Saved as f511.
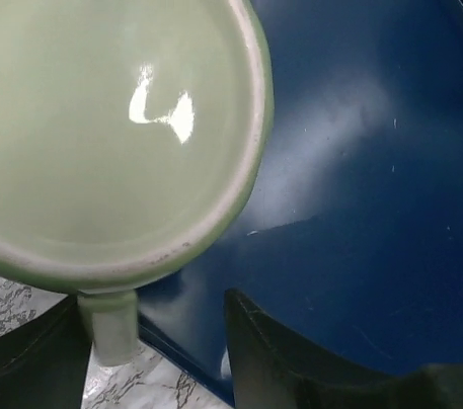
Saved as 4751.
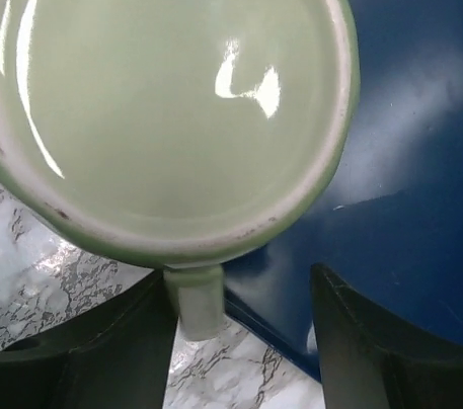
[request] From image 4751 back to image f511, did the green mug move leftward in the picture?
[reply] yes
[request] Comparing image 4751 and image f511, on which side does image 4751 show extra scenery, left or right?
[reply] left
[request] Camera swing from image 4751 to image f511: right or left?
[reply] right
